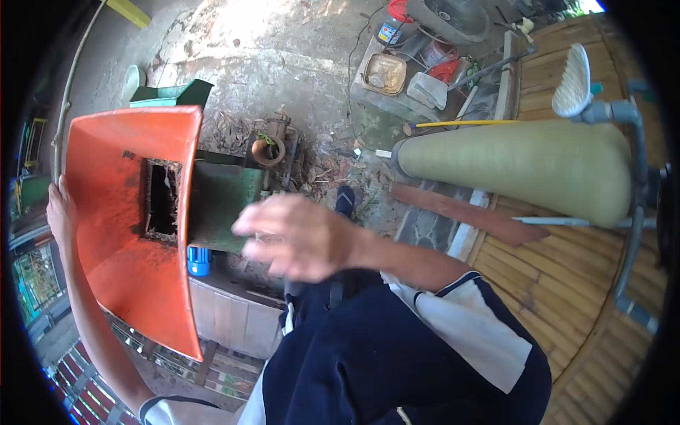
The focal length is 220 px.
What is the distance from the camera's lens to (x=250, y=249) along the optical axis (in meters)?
0.207

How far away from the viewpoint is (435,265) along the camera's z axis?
33.7cm

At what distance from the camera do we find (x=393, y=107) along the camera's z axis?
1.240 meters

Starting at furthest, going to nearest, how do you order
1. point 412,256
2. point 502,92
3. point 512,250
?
1. point 502,92
2. point 512,250
3. point 412,256

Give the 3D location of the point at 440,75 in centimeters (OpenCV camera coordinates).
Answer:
(62.0, -91.0, 106.1)

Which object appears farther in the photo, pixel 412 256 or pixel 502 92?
pixel 502 92

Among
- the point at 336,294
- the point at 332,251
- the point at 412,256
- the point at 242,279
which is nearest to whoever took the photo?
the point at 332,251

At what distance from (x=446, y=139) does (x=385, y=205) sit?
2.623ft

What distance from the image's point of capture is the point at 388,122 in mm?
1344

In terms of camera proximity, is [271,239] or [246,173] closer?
[271,239]

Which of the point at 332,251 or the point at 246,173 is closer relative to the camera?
the point at 332,251

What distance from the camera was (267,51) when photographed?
1.118 metres

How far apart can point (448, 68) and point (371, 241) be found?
1339mm

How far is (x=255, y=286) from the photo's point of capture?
4.717 feet

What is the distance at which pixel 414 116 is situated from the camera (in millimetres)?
1226

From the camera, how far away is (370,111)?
1.317 metres

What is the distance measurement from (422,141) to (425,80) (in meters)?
0.428

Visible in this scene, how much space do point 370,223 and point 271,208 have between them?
1.288m

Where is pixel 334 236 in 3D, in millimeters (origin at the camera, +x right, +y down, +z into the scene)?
(-10, 22, 257)

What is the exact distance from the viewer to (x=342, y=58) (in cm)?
119.3

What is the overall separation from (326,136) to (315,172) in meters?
0.241

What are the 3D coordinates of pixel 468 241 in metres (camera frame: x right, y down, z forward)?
(0.535, 0.098, 0.815)

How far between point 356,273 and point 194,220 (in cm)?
38.5
